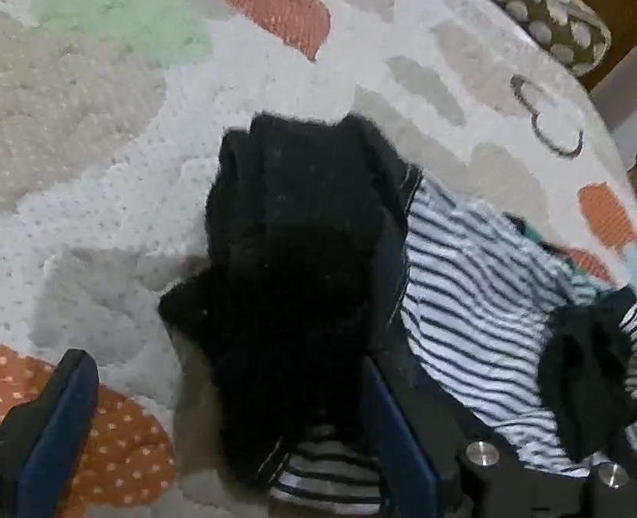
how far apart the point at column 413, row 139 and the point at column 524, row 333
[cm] 12.9
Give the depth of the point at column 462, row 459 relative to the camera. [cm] 7.7
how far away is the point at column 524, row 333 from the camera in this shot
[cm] 22.1
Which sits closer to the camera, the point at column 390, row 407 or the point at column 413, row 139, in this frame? point at column 390, row 407
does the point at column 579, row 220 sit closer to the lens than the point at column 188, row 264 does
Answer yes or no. no
